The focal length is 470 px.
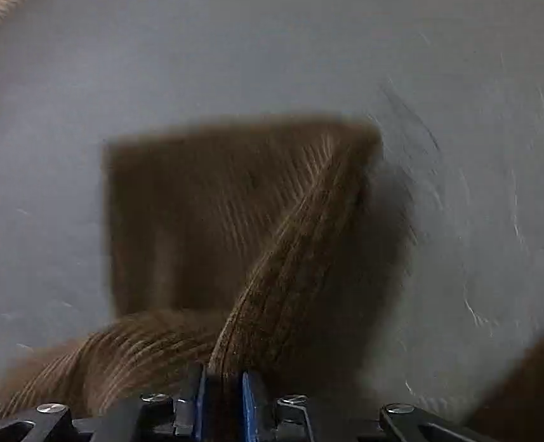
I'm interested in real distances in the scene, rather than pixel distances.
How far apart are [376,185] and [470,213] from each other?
0.226 feet

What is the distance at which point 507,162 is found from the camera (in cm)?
30.1

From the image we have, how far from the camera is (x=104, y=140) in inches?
18.91

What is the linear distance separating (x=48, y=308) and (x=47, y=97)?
342 millimetres

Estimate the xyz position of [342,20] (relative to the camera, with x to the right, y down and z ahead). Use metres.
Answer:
(0.072, -0.196, 0.443)

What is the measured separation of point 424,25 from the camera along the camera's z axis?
40.1 cm

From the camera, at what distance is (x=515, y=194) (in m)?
0.287

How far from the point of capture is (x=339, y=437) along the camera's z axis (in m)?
0.081

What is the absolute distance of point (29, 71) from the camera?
0.676 m

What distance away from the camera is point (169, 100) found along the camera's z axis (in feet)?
1.550

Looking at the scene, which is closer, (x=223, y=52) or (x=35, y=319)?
(x=35, y=319)

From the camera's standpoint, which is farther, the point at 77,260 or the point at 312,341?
the point at 77,260

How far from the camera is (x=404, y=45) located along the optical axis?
0.396 metres

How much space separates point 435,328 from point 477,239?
2.48 inches

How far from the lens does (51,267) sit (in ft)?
1.338

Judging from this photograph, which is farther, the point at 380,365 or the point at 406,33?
the point at 406,33

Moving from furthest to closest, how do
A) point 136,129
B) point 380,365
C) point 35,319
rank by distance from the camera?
point 136,129
point 35,319
point 380,365

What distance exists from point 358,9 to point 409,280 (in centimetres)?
29.3

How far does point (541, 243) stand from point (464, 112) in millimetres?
118

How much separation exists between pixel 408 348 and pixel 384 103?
19.4 centimetres

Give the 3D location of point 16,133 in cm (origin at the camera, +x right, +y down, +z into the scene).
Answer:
(-33.6, -12.5, 57.9)

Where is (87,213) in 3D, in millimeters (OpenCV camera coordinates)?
(-170, -9, 427)

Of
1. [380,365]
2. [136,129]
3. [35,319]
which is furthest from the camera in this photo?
[136,129]
